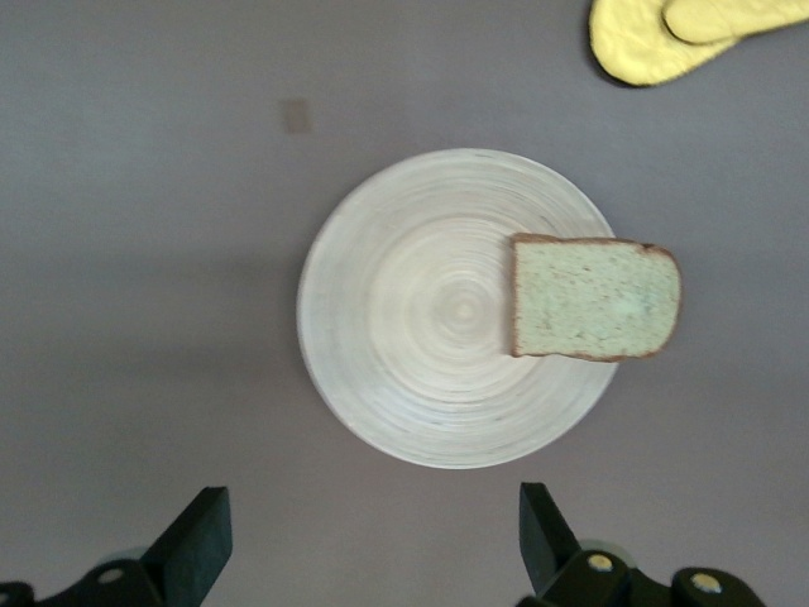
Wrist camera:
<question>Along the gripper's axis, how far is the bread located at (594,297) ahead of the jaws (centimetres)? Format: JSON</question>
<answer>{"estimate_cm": 26.9}</answer>
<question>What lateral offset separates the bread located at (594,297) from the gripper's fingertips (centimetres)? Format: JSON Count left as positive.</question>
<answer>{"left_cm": -17.3}</answer>
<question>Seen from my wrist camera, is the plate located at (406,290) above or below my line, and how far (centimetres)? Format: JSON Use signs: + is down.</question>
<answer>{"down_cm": -5.3}</answer>
